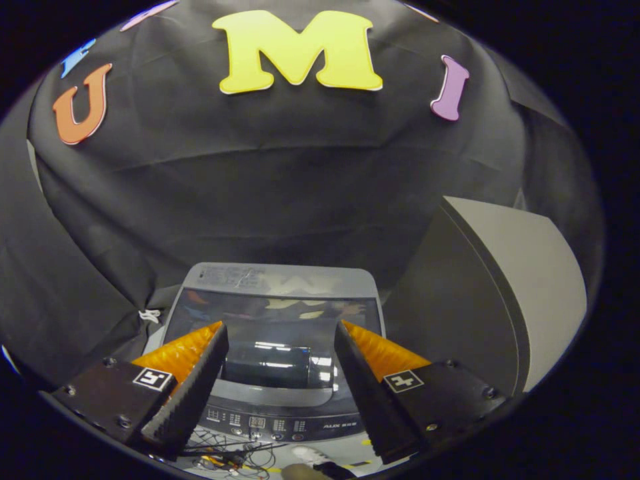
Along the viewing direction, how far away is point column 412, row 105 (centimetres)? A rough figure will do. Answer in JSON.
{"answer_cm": 40}
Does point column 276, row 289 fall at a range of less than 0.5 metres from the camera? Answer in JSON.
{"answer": true}
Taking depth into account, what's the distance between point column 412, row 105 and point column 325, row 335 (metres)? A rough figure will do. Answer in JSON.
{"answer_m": 0.61}
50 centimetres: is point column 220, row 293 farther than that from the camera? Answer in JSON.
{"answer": false}
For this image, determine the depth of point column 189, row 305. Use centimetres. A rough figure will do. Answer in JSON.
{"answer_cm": 28}
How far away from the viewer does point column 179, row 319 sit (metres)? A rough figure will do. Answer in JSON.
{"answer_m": 0.26}
